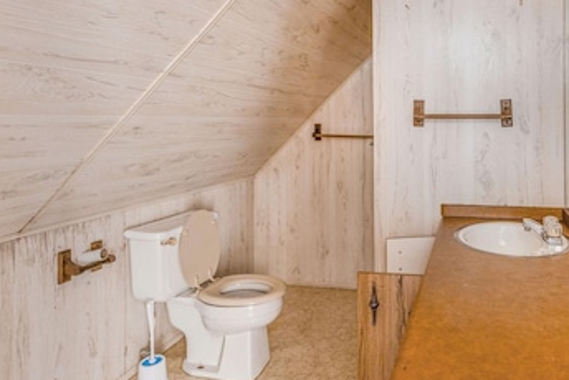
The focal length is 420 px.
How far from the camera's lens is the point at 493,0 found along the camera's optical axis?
1717mm

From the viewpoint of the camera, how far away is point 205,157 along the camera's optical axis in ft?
8.31

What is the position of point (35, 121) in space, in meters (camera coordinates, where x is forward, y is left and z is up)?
(1.39, 0.69, 0.22)

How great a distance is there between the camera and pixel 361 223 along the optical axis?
320 cm

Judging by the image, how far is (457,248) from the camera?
4.97ft

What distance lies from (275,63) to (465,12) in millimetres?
960

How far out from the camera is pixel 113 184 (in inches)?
81.2

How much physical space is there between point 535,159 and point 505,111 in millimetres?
270

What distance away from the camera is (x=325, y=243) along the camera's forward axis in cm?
335

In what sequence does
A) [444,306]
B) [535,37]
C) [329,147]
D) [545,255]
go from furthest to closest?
[329,147] > [535,37] > [545,255] > [444,306]

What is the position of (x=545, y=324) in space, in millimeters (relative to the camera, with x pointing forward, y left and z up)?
(932, -629, -327)

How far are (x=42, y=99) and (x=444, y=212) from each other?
62.8 inches

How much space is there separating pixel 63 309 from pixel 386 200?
1502 millimetres

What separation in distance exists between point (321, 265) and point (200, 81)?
2.05 metres

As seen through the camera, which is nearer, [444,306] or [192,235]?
[444,306]

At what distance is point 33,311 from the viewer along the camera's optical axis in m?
2.04

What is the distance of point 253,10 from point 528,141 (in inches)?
53.6

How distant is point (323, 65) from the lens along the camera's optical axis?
252 centimetres

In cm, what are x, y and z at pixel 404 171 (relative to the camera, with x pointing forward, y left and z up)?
(202, -61, 10)

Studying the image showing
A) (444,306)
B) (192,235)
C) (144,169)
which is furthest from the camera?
(192,235)

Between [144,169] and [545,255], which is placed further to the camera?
[144,169]

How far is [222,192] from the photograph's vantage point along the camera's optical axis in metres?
3.17

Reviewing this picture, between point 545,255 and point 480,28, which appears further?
point 480,28
